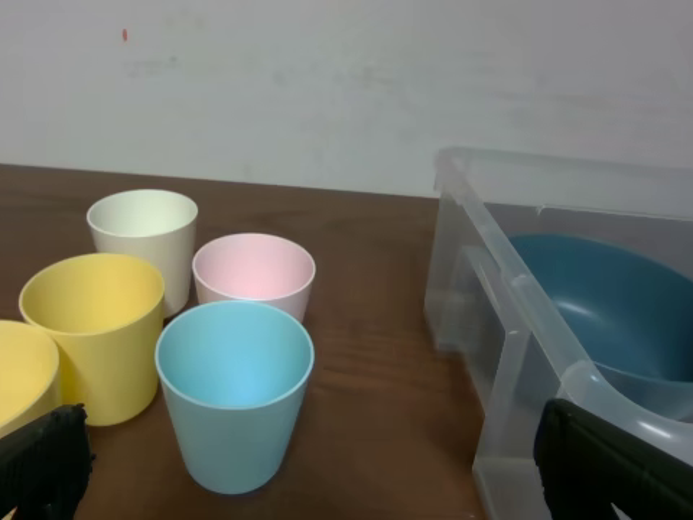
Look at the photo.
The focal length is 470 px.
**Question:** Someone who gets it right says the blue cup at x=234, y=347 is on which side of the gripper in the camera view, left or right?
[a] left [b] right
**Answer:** a

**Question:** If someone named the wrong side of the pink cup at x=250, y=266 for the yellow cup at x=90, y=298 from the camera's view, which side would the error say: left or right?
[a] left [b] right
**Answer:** b

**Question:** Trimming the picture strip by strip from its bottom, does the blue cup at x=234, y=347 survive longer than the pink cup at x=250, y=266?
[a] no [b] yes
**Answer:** a

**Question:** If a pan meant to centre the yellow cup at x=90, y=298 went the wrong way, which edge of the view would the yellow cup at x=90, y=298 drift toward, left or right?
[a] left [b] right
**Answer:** a

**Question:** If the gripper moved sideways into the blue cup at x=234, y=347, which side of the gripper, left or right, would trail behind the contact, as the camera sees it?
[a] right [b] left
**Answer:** a

